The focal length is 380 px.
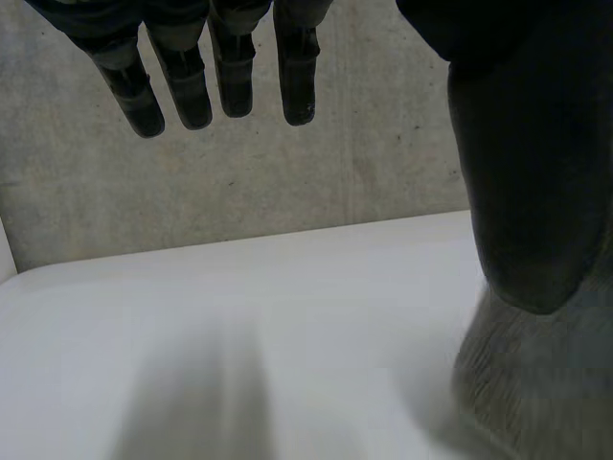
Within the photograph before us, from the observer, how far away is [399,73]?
2.160 ft

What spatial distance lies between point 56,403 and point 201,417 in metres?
0.121

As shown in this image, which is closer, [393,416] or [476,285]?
[393,416]

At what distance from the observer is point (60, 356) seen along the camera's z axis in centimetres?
34.1

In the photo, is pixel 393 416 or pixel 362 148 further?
pixel 362 148

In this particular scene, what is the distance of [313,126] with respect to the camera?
0.653 m

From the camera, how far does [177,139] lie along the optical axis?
0.615 metres

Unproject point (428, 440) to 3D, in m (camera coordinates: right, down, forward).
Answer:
(0.069, 0.118, 0.212)

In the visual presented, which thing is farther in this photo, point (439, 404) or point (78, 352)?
point (78, 352)

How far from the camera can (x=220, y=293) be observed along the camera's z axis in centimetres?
44.7

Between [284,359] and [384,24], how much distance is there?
1.911 ft

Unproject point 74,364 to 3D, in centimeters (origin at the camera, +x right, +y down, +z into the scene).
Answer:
(-20.4, 11.5, 32.6)

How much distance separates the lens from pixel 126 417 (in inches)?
10.05

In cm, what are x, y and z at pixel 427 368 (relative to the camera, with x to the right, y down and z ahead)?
(8.8, 10.0, 27.6)

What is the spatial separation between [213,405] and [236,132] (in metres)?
0.474

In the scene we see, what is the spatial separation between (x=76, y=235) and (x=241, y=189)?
0.284 metres

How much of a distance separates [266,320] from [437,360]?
0.543 ft

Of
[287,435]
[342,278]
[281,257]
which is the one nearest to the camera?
[287,435]

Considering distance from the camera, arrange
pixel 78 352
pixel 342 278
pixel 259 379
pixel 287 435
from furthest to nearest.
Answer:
pixel 342 278, pixel 78 352, pixel 259 379, pixel 287 435

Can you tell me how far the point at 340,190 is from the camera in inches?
27.18

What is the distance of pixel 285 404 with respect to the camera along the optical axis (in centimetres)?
25.4

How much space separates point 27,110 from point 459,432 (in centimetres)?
69.0

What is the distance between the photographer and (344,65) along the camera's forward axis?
0.637 m
